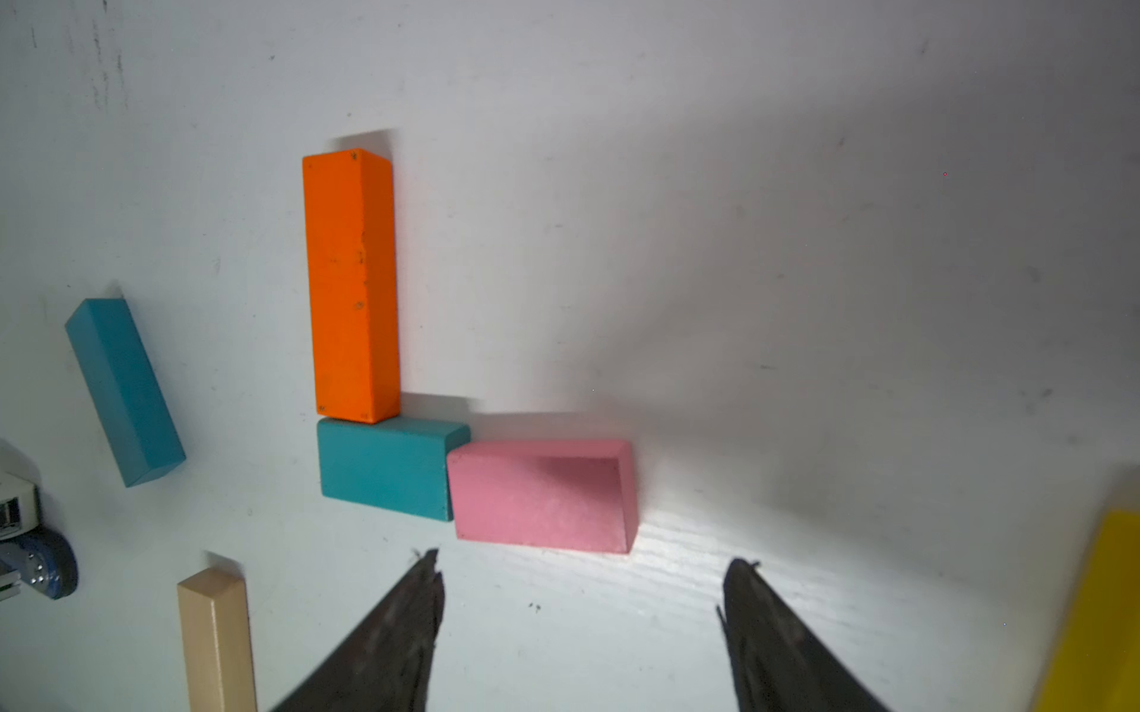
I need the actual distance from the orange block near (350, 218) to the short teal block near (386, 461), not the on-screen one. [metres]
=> 0.078 metres
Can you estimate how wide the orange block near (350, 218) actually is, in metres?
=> 0.031 metres
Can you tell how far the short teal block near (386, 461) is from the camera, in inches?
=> 5.5 inches
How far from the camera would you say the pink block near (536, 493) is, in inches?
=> 4.8 inches
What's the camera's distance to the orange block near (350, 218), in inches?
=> 5.3 inches
